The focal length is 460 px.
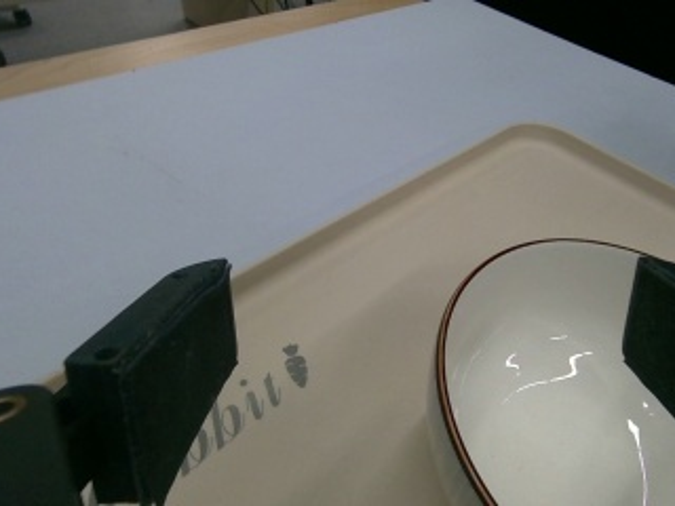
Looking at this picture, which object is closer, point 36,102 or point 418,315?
point 418,315

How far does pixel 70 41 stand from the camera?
64.32 inches

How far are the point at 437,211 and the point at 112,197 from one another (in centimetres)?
17.9

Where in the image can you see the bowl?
(547,359)

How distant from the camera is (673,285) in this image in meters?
0.077

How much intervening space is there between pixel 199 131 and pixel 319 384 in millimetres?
197

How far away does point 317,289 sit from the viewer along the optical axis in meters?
0.218

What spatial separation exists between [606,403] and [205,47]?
42.2 cm

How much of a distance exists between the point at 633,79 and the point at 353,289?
38.7 centimetres

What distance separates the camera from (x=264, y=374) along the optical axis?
0.187 m

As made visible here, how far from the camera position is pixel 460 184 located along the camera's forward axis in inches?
11.06

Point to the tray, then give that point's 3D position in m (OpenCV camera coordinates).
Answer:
[524,190], at (0.119, -0.040, 0.282)

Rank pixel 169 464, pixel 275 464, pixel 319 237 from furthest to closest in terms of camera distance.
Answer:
1. pixel 319 237
2. pixel 275 464
3. pixel 169 464

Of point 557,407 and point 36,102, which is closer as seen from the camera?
point 557,407

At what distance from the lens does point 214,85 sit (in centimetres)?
34.9

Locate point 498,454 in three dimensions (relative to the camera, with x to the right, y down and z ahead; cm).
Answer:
(6.1, 7.6, 16.8)

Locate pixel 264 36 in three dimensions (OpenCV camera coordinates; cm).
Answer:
(-6.9, -20.7, 44.6)

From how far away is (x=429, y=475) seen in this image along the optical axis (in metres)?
0.162

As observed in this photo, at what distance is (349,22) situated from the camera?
45.4cm
